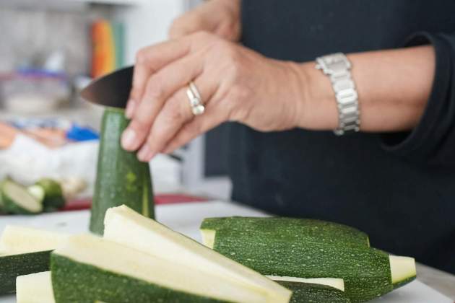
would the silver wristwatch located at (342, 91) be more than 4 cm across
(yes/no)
No

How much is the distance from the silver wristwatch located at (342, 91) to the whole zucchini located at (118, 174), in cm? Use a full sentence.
From the silver wristwatch located at (342, 91) to the whole zucchini located at (118, 174) it is 20.4 cm.

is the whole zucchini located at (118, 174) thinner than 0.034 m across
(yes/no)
No

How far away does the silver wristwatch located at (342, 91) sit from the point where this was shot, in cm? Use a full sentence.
The camera is separated from the silver wristwatch located at (342, 91) by 71.1 cm.

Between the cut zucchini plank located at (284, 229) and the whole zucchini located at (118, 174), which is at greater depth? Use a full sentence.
Checking the cut zucchini plank located at (284, 229) against the whole zucchini located at (118, 174), the farther from the camera turns out to be the whole zucchini.

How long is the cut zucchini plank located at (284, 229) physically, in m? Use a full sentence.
At its longest, the cut zucchini plank located at (284, 229) measures roughly 0.115 m.

